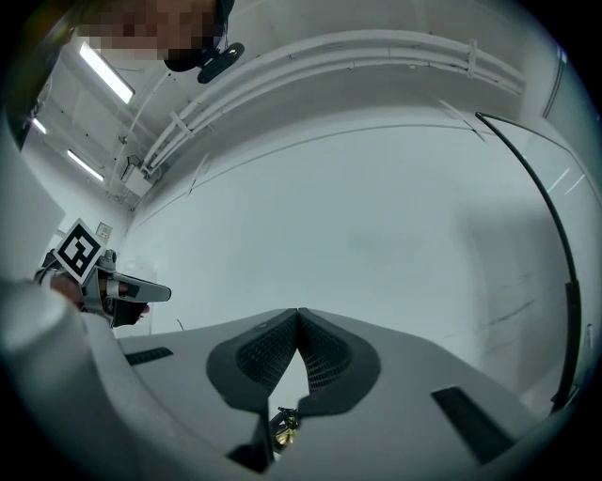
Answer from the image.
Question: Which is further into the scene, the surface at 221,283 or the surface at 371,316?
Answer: The surface at 221,283

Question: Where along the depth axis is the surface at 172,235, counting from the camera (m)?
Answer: About 1.030 meters

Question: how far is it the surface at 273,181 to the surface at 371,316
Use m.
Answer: About 0.797 meters

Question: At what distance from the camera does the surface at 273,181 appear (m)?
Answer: About 0.791 meters

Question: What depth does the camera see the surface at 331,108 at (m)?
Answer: About 1.090 meters

